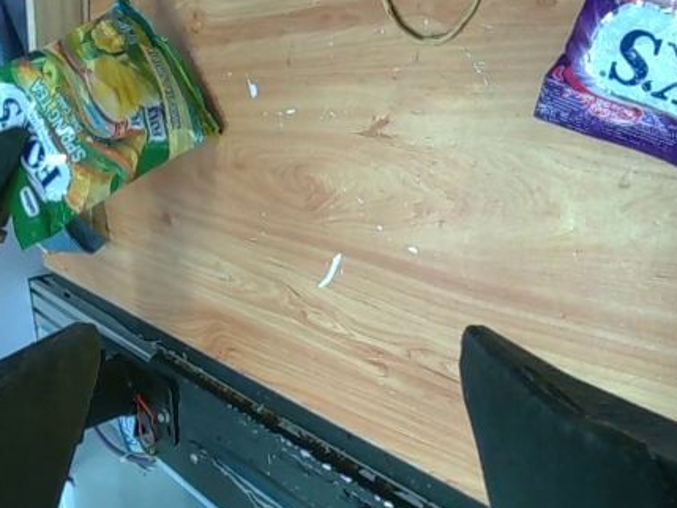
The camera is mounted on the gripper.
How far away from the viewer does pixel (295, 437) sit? 47.8 centimeters
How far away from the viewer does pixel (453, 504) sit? 37.3 centimeters
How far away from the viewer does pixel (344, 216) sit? 38.3 centimeters
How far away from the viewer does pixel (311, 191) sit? 40.0 centimeters
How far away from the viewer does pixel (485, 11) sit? 29.0 centimeters
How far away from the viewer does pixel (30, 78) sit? 42.4 centimeters
